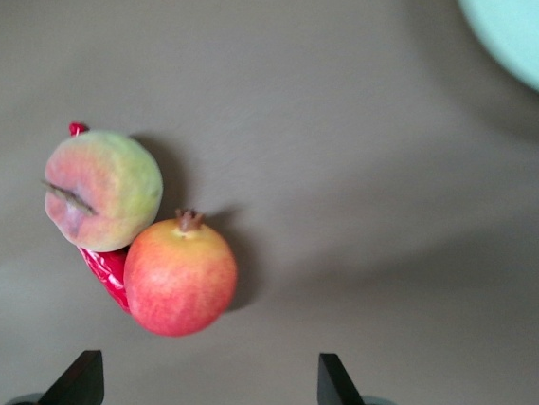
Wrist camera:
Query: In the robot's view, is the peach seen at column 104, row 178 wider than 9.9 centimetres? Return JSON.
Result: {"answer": false}
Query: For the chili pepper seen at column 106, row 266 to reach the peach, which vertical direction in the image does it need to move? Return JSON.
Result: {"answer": "up"}
